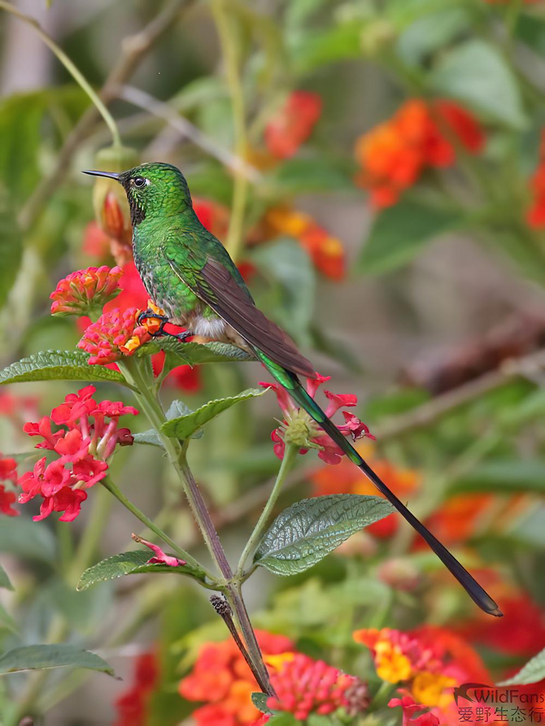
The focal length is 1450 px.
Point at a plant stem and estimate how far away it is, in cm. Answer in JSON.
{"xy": [197, 508], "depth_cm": 33.1}
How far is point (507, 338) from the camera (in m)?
0.75
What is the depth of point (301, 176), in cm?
66.7
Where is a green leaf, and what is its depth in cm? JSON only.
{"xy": [316, 531], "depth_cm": 34.4}
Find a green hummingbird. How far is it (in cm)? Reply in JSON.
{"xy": [230, 312], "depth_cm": 36.1}
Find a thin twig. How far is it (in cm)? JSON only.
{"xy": [187, 130], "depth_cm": 55.1}
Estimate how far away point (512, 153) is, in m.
0.74
